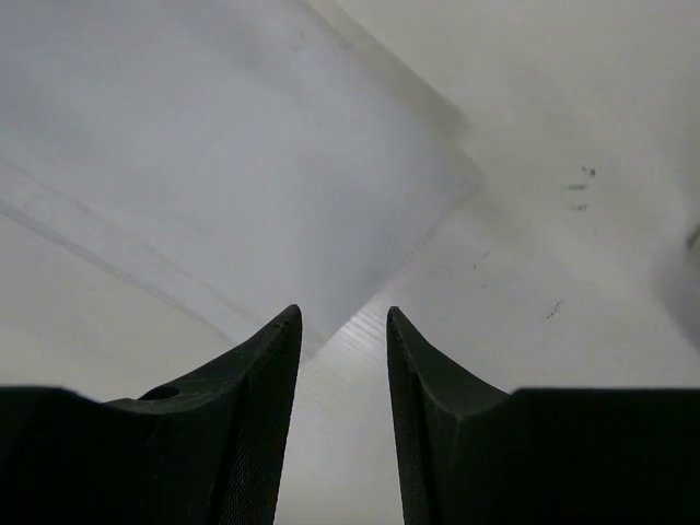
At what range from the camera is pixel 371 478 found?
362 mm

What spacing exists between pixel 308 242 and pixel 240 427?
0.183m

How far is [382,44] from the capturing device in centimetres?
21.0

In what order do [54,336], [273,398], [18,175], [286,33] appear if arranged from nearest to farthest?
[273,398] → [286,33] → [18,175] → [54,336]

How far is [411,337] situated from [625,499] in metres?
0.084

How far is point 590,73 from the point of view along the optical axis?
0.225 metres

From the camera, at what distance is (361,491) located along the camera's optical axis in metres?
0.370

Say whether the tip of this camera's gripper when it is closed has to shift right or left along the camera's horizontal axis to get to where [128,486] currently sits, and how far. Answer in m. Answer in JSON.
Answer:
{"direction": "left", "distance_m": 0.020}

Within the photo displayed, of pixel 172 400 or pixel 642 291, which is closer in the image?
pixel 172 400

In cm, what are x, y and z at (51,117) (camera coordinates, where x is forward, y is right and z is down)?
(21.1, -15.3, -7.1)

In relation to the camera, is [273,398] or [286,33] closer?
[273,398]

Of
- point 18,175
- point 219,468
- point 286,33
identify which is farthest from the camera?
point 18,175

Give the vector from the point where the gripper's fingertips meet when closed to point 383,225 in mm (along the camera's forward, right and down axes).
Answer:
(106, 20, -39)

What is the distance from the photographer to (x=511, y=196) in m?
0.254

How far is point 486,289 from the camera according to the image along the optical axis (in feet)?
0.929

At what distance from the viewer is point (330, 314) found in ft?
0.923

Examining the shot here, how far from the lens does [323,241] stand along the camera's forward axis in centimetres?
25.6

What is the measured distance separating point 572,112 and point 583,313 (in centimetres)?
14.1

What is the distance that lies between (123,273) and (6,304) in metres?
0.076

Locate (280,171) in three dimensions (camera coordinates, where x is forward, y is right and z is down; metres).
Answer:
(0.234, -0.043, -0.048)

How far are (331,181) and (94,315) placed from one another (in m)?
0.172

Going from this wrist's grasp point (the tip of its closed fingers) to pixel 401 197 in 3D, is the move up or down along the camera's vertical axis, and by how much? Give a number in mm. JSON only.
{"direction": "up", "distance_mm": 55}

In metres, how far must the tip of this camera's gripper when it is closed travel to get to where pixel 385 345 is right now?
0.155

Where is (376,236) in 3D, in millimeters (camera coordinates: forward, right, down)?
(258, 10, -14)

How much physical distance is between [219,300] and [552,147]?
21.9 cm

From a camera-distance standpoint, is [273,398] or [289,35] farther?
[289,35]

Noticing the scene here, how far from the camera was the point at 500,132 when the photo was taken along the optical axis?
0.236m
